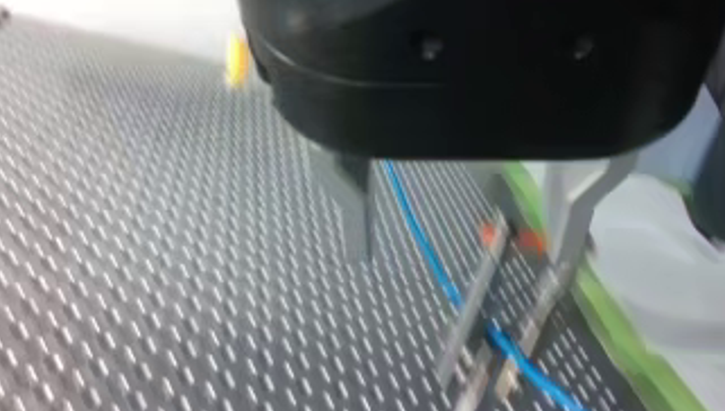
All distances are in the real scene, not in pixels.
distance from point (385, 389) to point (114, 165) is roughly 27.6 cm
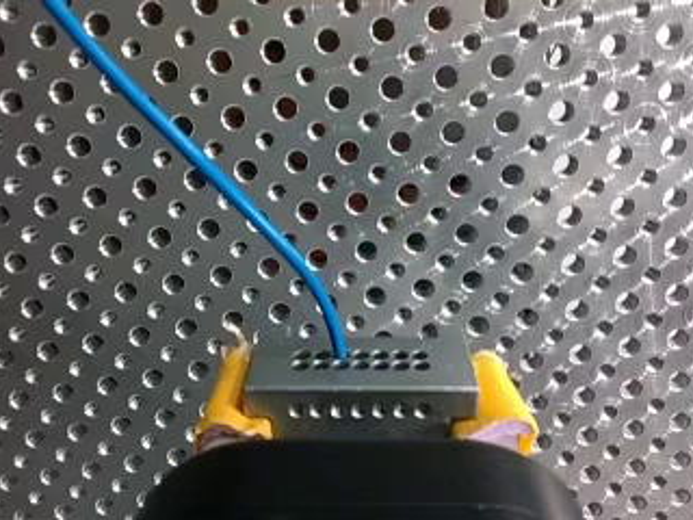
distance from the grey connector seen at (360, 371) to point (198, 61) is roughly 15.9 cm
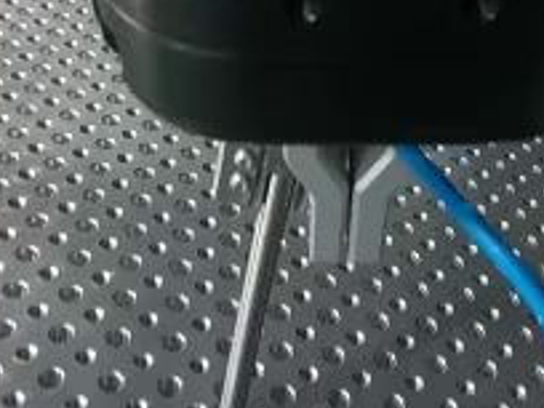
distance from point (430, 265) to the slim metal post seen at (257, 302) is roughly 15.1 cm
